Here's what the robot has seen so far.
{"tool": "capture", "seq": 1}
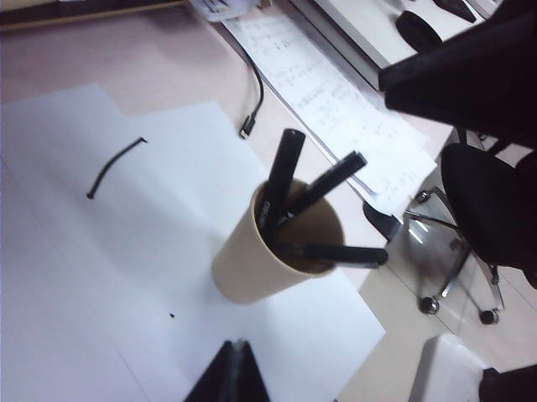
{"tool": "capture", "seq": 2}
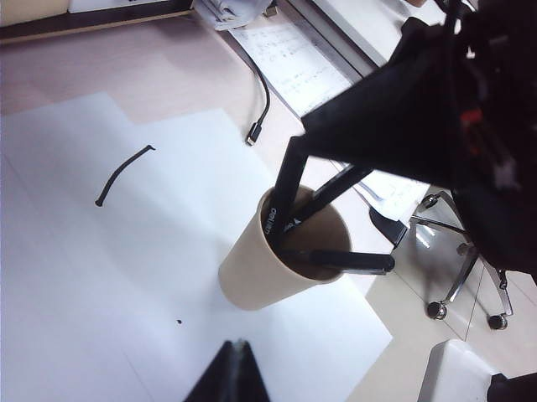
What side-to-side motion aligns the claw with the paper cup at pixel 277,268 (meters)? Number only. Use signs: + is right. 0.009
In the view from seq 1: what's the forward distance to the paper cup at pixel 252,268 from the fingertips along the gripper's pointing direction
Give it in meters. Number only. 0.138
